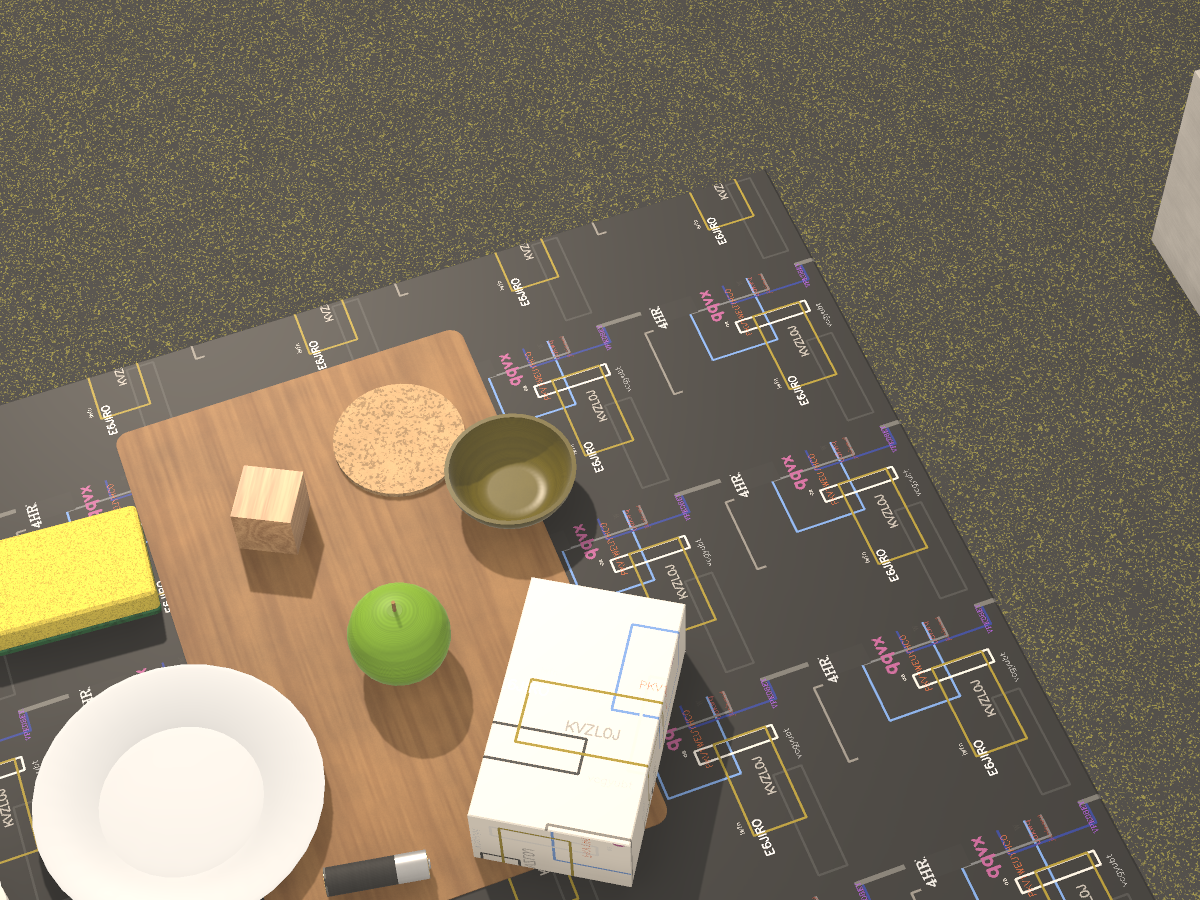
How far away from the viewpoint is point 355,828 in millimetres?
1579

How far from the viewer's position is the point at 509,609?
5.459 feet

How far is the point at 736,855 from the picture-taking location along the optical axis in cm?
156.3

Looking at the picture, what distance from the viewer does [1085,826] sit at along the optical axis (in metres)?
1.568

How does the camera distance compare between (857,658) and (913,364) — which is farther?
(913,364)

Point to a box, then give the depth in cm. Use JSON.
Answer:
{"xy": [578, 732], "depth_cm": 154.3}

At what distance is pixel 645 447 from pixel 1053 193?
1.037 metres

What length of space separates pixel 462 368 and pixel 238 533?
0.208m

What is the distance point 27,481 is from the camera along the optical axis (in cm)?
173.1

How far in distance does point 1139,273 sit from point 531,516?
3.559 feet

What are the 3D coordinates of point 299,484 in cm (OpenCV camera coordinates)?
(-20.2, 2.3, 167.4)

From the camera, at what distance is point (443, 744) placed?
5.282 feet

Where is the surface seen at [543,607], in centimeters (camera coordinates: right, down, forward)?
(-3.6, 10.1, 159.3)

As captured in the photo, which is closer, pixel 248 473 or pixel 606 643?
pixel 606 643

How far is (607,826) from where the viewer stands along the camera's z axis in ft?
4.947

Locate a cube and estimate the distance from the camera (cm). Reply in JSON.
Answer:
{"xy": [270, 509], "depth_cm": 166.4}

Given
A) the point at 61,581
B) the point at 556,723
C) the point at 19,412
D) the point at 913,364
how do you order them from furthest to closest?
the point at 913,364, the point at 19,412, the point at 61,581, the point at 556,723

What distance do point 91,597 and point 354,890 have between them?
273 mm

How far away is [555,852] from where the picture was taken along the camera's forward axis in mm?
1532
